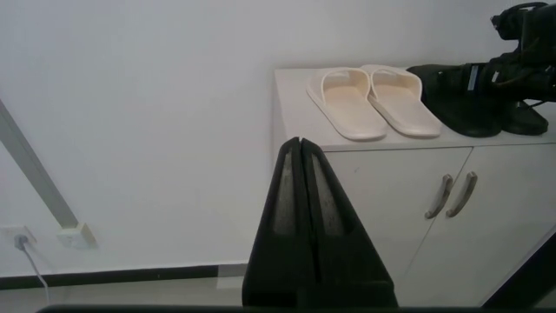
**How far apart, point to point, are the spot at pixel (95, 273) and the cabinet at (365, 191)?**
about 767 millimeters

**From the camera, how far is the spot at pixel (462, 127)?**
about 319 millimeters

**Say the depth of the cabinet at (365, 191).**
about 338 millimeters

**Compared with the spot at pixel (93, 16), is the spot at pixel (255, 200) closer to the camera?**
no

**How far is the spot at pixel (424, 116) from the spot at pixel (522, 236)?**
about 302 millimeters

